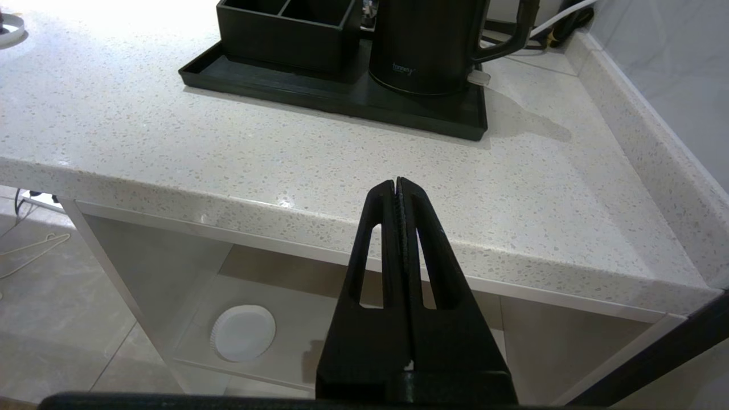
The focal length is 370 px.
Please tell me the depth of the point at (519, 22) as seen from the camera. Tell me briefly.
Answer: The estimated depth of the point at (519, 22) from the camera is 40.1 cm.
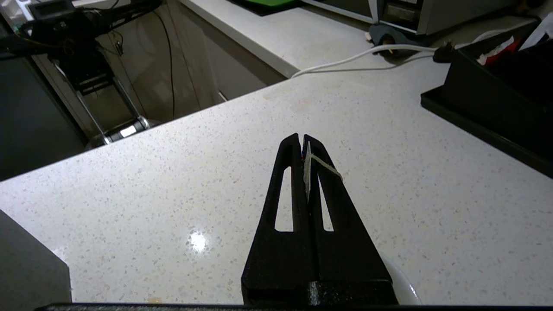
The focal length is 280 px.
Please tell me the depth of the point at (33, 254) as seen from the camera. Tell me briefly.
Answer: The estimated depth of the point at (33, 254) from the camera is 23.2 cm.
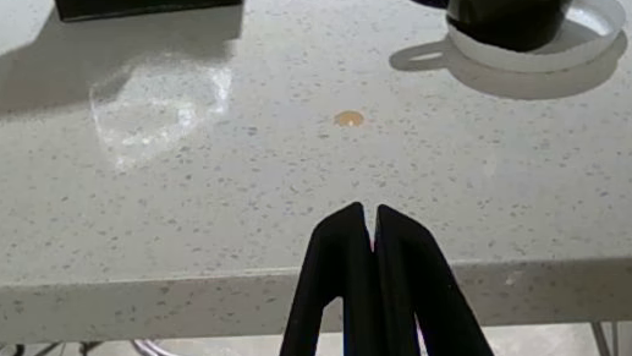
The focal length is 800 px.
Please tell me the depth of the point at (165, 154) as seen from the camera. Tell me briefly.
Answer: The estimated depth of the point at (165, 154) from the camera is 41.4 cm.
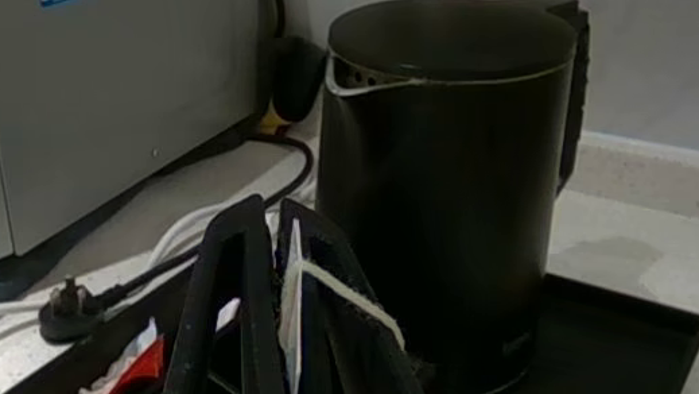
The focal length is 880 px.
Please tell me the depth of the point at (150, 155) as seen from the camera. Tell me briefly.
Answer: The estimated depth of the point at (150, 155) from the camera is 65.1 cm.
